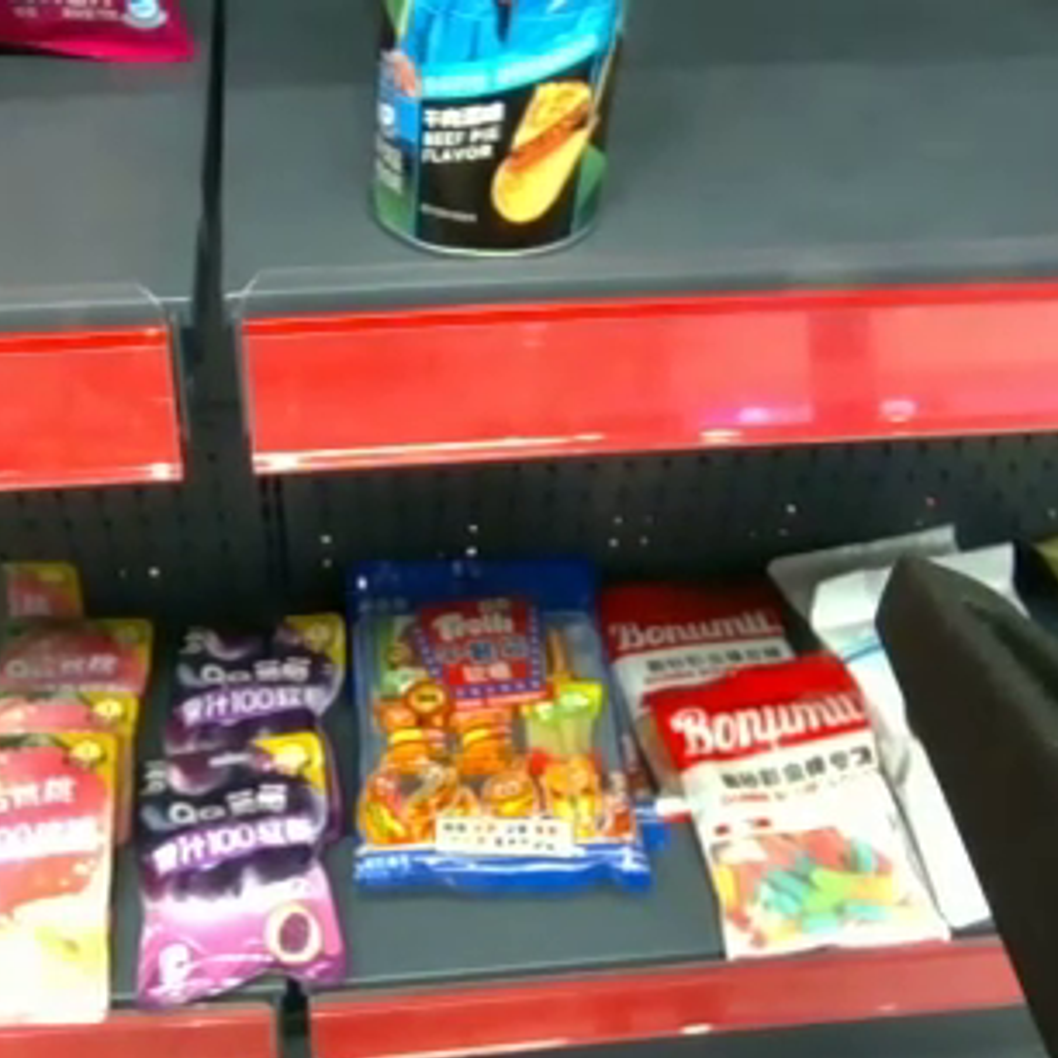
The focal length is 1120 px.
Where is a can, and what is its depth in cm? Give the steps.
Position in the image: (492, 115)
Edges: (378, 127), (606, 127)
Size in the image = 606 - 378 = 228 px
Real size: about 5.9 cm
Distance = focal length * real size / size in the image = 1120 * 5.9 / 228 = 29.0 cm
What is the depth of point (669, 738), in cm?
65.6
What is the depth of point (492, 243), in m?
0.297
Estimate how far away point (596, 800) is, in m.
0.632
